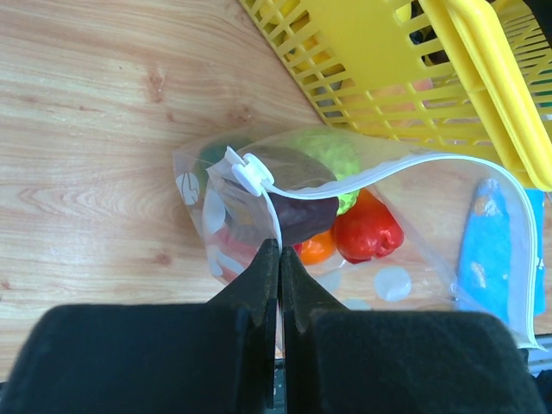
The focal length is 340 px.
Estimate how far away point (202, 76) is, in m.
0.338
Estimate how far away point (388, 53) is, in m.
0.223
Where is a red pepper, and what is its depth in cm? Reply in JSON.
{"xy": [366, 232], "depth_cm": 29.7}
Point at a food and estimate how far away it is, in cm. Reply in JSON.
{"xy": [319, 247], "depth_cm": 31.1}
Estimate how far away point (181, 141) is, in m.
0.336
